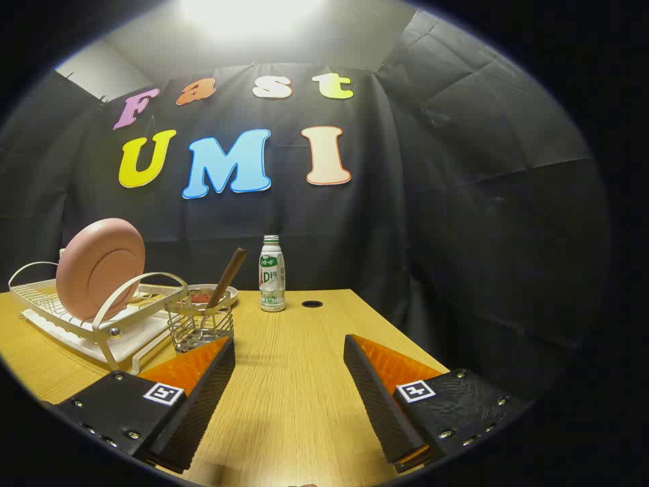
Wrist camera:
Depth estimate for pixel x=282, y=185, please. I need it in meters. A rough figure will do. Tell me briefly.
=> Relative to the camera, pixel x=282, y=185 sits at a depth of 0.75m.
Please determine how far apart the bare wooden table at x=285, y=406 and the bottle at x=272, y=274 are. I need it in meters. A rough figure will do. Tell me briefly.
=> The bare wooden table at x=285, y=406 and the bottle at x=272, y=274 are 0.34m apart.
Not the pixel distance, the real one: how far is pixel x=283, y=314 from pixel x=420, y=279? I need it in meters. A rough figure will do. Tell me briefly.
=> Measured in 3D, the distance from pixel x=283, y=314 to pixel x=420, y=279 is 0.48m.
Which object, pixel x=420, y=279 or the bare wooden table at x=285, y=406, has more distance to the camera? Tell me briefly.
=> Depth comparison of pixel x=420, y=279 and the bare wooden table at x=285, y=406: the farther is pixel x=420, y=279.
